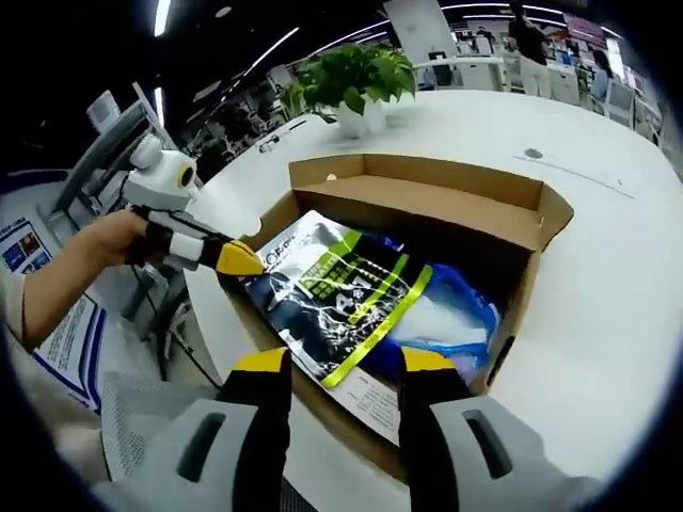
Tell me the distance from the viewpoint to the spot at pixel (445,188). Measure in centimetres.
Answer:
The depth is 27.9 centimetres.
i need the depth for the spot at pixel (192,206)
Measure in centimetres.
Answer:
It's about 102.4 centimetres away.
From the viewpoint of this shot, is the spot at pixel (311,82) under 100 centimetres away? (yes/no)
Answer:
yes
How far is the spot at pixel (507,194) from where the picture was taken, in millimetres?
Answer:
The depth is 219 millimetres.
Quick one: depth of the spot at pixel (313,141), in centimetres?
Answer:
I'd estimate 77.0 centimetres.
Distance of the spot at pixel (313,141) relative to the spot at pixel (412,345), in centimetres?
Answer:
Approximately 80.9 centimetres.
